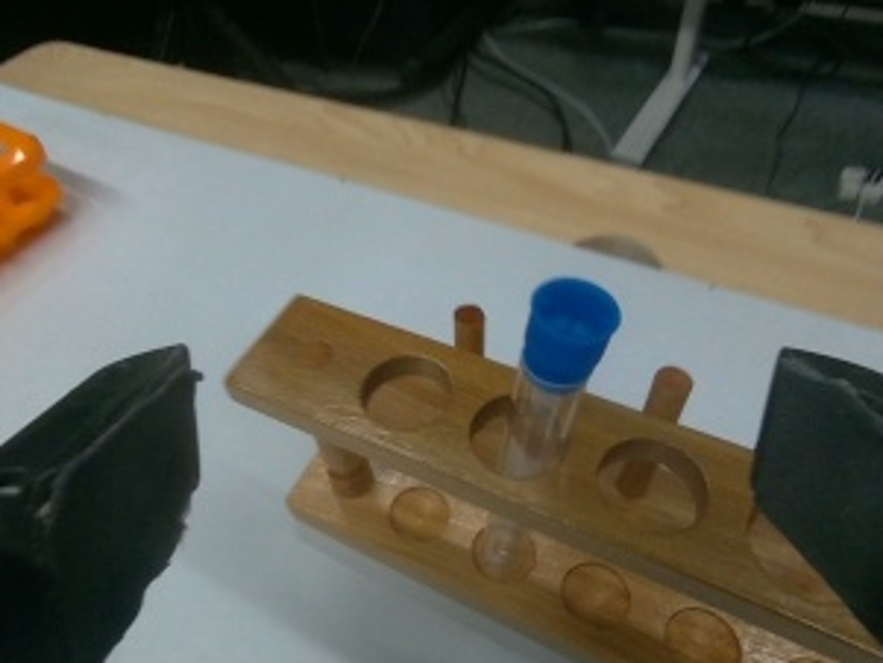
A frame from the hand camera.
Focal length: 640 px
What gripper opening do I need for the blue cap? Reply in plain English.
Somewhere near 13 millimeters.
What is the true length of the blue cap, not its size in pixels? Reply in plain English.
Approximately 20 millimeters.
